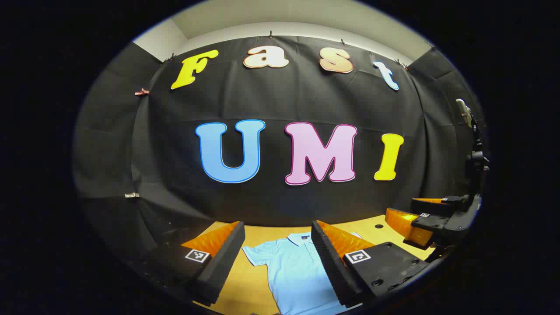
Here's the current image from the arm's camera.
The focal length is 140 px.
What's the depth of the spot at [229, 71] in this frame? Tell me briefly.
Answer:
About 57.5 centimetres from the camera.
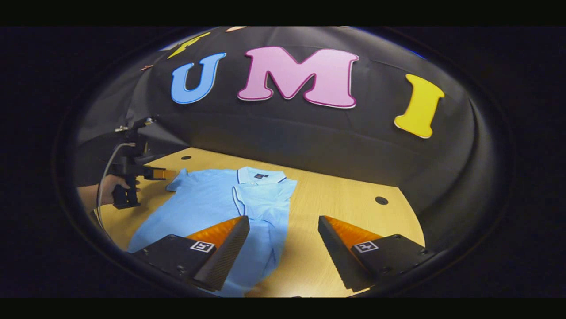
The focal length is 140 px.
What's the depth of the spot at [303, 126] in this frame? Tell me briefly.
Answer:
About 42.6 centimetres from the camera.
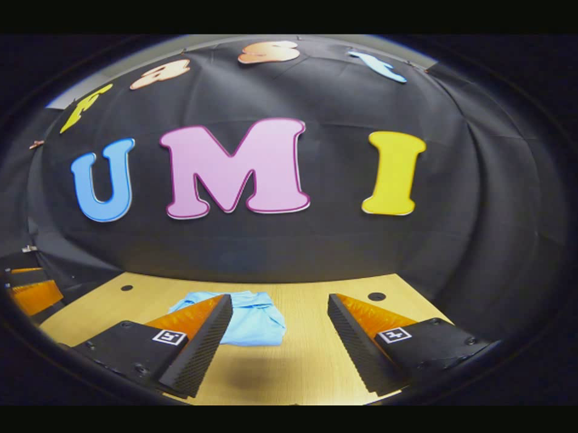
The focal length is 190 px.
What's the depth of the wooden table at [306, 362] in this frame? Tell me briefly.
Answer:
About 24.7 centimetres from the camera.
